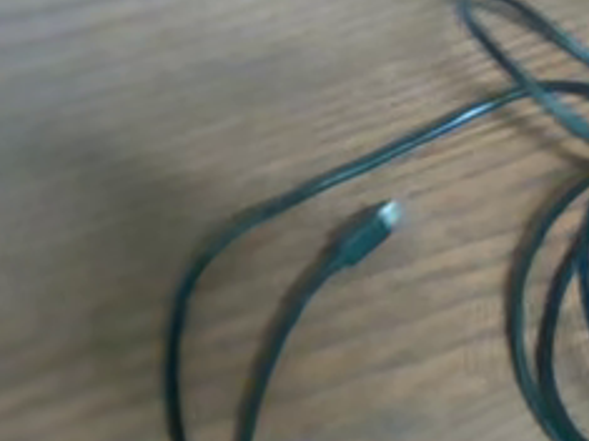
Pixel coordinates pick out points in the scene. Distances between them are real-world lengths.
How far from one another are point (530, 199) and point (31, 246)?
0.18 meters

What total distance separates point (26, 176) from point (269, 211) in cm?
8.6

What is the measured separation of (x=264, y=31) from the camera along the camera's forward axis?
336mm

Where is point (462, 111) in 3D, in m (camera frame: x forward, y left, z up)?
(0.312, -0.065, 0.042)

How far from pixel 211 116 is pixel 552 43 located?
14.0 centimetres

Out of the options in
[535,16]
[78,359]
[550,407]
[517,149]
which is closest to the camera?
[550,407]

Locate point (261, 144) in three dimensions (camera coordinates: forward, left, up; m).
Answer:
(0.314, 0.010, 0.028)

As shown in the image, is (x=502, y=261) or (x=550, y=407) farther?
(x=502, y=261)

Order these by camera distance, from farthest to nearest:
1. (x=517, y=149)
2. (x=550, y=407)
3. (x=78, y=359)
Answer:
(x=517, y=149)
(x=78, y=359)
(x=550, y=407)

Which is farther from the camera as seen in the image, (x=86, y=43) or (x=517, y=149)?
(x=86, y=43)

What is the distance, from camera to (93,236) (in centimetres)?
30.2

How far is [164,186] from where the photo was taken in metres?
0.31

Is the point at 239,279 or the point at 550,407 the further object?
the point at 239,279

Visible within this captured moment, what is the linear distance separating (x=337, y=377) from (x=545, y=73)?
14.9 cm

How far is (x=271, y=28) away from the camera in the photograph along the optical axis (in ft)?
1.10

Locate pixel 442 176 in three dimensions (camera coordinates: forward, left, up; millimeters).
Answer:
(304, -56, 17)

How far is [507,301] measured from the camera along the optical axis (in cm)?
28.1

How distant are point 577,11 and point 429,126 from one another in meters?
0.09

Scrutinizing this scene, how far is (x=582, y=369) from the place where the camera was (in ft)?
0.88

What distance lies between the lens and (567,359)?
0.887 feet

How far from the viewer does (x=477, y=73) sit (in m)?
0.32

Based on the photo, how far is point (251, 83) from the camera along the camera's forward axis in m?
0.33
